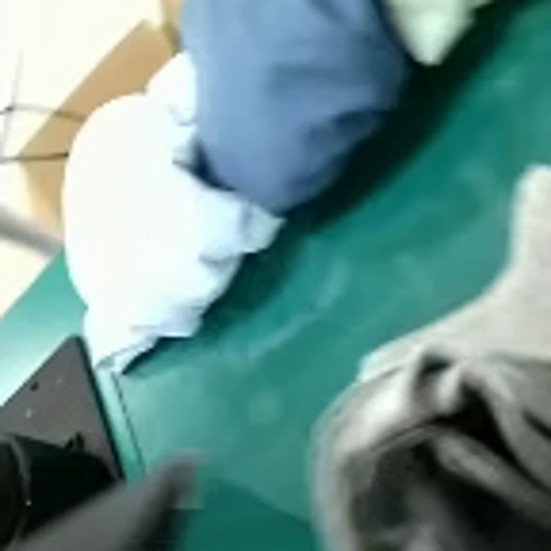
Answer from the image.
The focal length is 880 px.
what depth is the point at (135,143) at about 18.9 inches
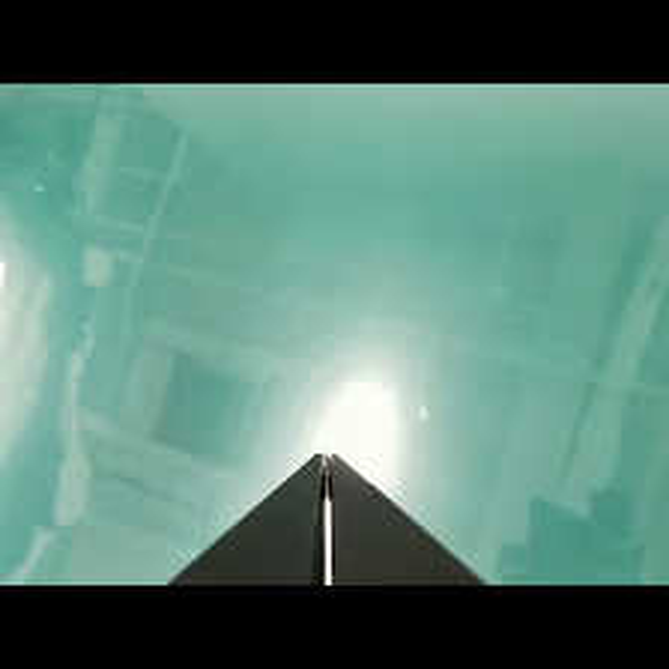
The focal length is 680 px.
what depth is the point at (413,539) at about 4.7 inches
